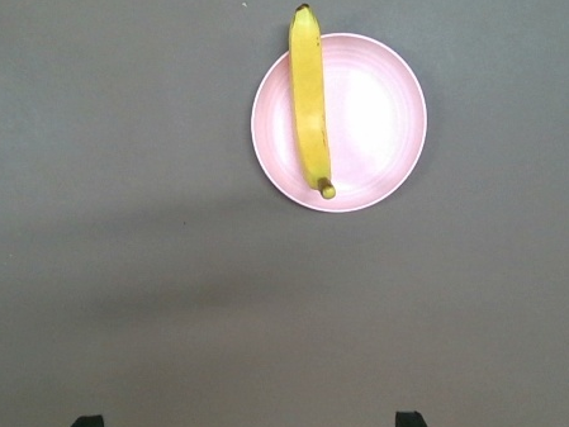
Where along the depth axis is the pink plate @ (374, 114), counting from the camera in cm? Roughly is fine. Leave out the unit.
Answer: 57
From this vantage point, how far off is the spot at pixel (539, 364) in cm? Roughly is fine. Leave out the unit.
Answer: 63
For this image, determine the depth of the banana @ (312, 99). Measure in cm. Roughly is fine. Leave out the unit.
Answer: 52
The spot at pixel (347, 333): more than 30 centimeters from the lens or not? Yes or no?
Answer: Yes
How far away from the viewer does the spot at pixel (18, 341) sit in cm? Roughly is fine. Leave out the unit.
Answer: 65
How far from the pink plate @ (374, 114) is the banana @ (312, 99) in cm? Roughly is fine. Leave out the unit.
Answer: 9
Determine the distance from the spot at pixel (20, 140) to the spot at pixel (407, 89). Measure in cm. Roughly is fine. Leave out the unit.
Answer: 46
